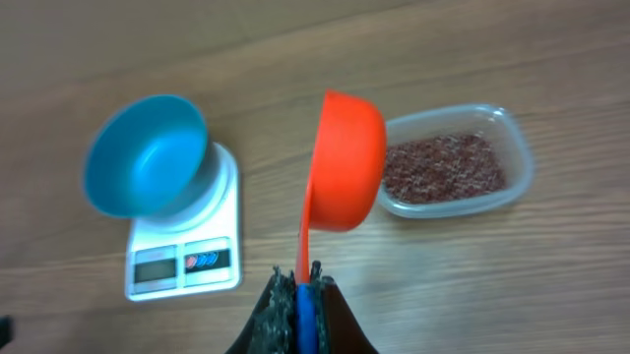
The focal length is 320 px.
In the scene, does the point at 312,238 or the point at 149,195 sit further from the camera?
the point at 149,195

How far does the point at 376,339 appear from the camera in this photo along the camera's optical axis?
344 millimetres

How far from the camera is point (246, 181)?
46.0 centimetres

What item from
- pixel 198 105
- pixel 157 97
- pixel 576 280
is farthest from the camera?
pixel 198 105

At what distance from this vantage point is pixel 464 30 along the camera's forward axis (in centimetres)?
49.4

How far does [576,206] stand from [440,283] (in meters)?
0.178

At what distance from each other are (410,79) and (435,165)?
0.571ft

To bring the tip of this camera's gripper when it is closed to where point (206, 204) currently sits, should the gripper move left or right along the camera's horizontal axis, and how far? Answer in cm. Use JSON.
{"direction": "left", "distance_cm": 13.7}

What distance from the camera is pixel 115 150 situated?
43.3cm

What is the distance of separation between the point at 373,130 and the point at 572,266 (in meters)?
0.350

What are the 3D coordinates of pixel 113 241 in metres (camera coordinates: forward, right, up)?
(0.464, -0.291, -0.096)

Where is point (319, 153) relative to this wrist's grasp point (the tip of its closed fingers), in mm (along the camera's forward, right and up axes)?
(19, 3, 43)

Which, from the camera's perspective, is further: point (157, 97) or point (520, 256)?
point (157, 97)

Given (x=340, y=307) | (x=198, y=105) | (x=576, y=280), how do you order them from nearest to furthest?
1. (x=340, y=307)
2. (x=576, y=280)
3. (x=198, y=105)

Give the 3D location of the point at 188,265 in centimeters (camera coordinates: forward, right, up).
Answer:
(40.4, -15.7, -11.5)

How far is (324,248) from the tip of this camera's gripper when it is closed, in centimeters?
30.8

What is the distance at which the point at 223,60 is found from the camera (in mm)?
577

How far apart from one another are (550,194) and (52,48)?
818 mm

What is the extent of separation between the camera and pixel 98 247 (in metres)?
0.466

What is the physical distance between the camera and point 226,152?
1.515 ft

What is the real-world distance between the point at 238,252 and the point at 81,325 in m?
0.238

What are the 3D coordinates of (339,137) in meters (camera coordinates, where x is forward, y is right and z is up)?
(0.116, 0.010, 0.014)

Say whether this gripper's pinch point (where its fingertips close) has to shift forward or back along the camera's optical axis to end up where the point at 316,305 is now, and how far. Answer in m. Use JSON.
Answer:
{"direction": "back", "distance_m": 0.019}

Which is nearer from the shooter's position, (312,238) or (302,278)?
(302,278)

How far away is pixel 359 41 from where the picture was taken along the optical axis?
20.82 inches

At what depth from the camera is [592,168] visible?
1.219 feet

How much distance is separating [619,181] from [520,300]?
0.183 meters
